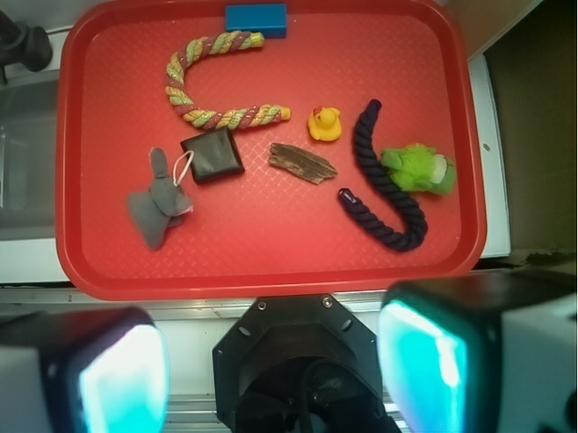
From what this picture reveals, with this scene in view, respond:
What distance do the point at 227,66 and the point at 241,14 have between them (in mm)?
55

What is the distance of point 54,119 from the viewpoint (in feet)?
0.994

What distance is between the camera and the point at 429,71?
0.300 m

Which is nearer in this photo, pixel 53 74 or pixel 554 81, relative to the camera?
pixel 554 81

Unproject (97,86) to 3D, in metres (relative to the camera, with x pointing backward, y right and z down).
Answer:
(-0.293, -0.183, -0.139)

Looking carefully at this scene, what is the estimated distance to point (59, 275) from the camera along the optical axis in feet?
0.947

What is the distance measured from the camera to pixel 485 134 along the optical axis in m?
0.305

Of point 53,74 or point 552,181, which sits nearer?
point 552,181

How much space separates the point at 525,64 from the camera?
26.4 centimetres

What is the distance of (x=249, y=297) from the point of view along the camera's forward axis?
27.1 centimetres

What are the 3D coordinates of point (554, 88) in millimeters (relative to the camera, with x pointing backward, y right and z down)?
(-236, 252, -119)

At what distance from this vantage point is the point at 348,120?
29.4 centimetres

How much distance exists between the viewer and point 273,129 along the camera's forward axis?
0.956ft

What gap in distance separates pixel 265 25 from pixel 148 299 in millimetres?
290

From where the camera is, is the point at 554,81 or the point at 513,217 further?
the point at 513,217

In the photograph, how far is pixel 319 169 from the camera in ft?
0.920

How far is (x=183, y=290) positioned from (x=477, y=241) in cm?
28.1

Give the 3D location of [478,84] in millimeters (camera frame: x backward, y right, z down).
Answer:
(-307, 223, -150)

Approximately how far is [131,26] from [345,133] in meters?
0.252

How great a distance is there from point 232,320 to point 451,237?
0.229 meters

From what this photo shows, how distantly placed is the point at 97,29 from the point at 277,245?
29.7cm
